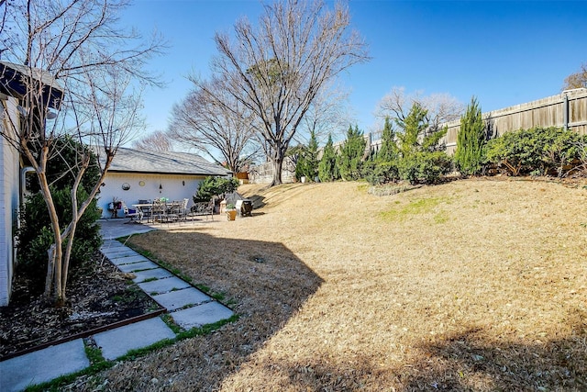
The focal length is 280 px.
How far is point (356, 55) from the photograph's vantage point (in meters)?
14.6

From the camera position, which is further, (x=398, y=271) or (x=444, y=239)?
(x=444, y=239)

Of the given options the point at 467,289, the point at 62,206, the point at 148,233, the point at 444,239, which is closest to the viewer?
the point at 467,289

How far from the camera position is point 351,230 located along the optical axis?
741 centimetres

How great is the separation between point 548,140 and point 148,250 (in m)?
9.96

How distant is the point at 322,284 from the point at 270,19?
1445cm

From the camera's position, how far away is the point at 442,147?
34.0ft

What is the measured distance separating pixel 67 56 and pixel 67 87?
532 mm

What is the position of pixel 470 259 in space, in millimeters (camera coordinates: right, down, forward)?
(2935, 1047, 4586)

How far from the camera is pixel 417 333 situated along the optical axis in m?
2.69

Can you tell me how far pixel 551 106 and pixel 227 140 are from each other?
21.0 meters

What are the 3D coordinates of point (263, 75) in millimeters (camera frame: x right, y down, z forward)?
(-1649, -6649, 15344)

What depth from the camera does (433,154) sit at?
30.8 ft

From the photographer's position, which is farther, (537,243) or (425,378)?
(537,243)

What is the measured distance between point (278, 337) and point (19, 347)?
2269mm

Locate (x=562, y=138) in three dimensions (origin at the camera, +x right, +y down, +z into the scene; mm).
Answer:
(6416, -1377, 6609)

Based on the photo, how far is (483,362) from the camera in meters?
2.25

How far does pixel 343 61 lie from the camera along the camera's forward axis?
591 inches

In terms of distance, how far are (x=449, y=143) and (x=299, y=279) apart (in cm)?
874

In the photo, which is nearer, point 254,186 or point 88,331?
point 88,331

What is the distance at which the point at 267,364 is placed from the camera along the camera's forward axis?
7.48 feet

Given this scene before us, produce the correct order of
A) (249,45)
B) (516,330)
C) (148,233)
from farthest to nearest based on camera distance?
(249,45)
(148,233)
(516,330)

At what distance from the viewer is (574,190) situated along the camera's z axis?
5965mm
